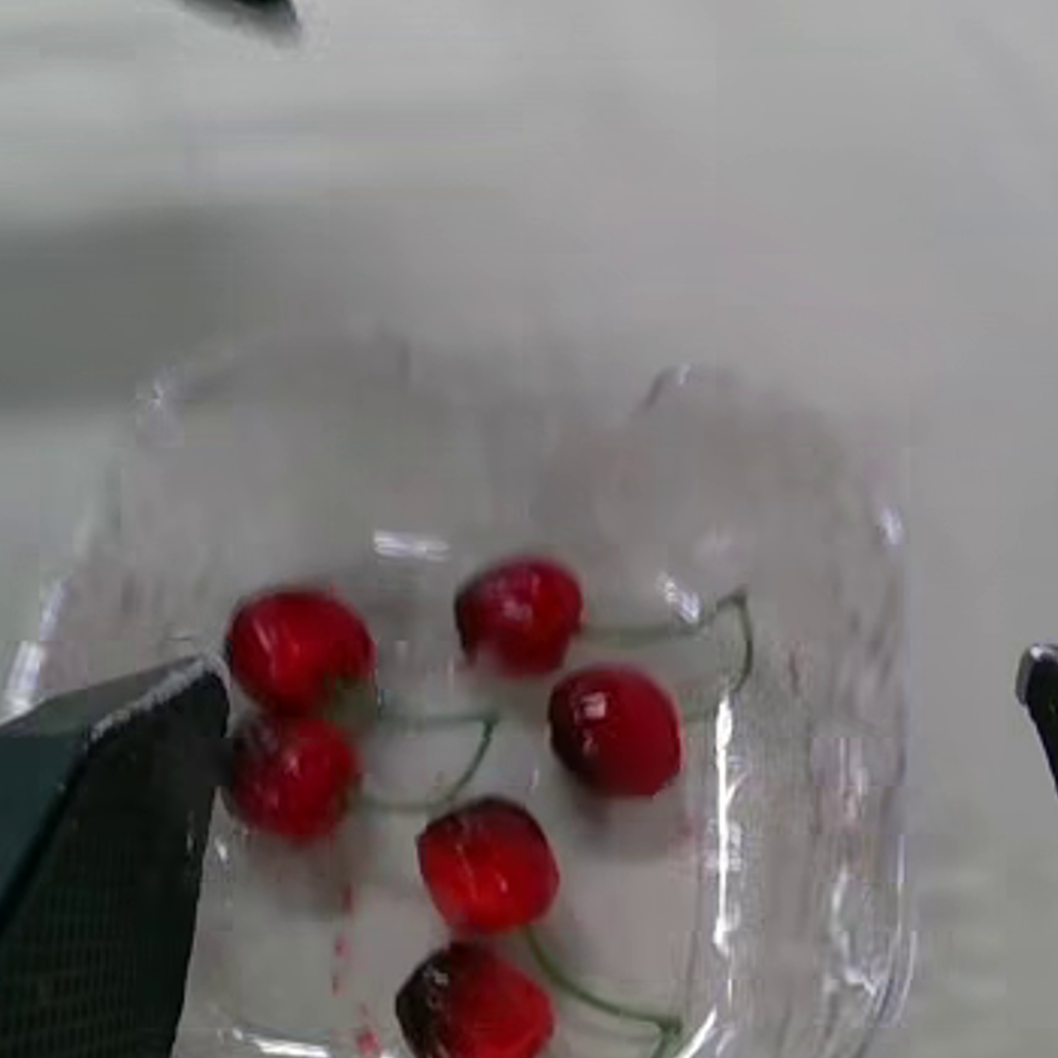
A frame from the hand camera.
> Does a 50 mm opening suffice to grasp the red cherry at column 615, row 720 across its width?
yes
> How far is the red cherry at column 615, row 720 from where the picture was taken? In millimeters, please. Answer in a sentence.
I'd estimate 266 mm.
